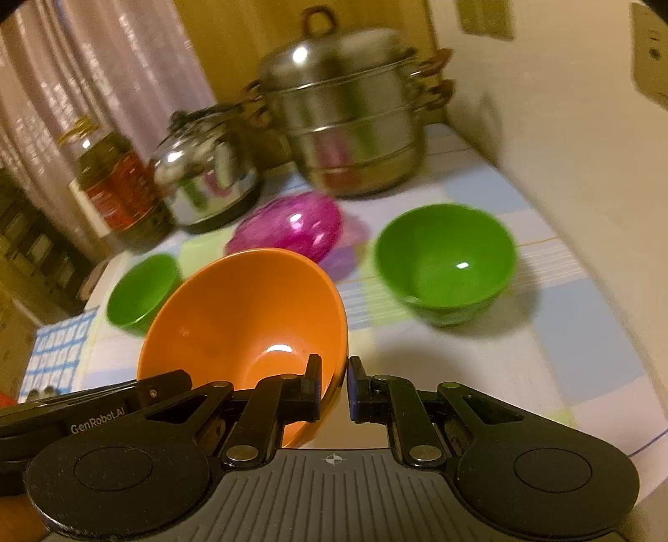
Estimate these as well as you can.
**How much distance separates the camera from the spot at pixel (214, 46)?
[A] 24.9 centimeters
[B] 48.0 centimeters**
[B] 48.0 centimeters

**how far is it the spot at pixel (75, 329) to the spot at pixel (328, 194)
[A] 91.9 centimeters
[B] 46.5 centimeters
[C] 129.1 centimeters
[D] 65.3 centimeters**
[C] 129.1 centimeters

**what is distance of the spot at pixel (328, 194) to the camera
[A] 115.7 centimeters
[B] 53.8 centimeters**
[B] 53.8 centimeters

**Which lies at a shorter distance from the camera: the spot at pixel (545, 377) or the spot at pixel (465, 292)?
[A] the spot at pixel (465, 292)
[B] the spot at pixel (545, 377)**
[B] the spot at pixel (545, 377)

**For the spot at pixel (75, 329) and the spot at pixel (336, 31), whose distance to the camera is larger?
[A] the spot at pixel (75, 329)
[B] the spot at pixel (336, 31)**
[A] the spot at pixel (75, 329)

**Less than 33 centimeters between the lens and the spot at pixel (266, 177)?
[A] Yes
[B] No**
[B] No

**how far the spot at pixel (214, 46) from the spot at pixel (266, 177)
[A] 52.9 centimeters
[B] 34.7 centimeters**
[B] 34.7 centimeters

